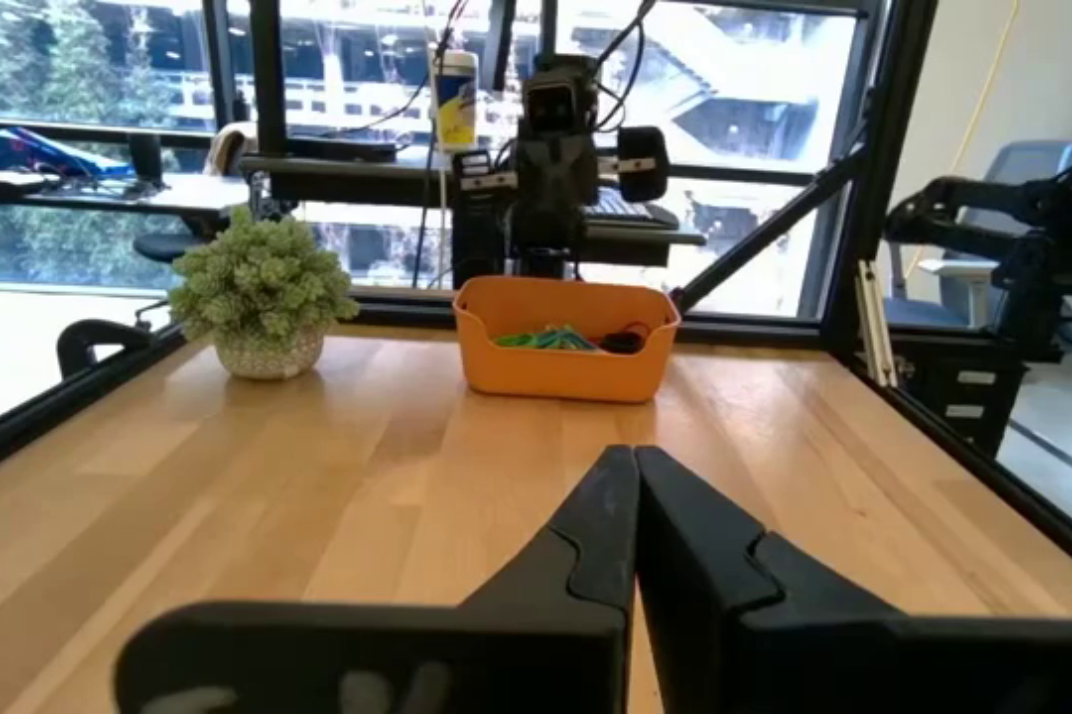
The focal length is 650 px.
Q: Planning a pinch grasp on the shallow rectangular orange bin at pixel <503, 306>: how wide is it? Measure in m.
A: 0.19 m.
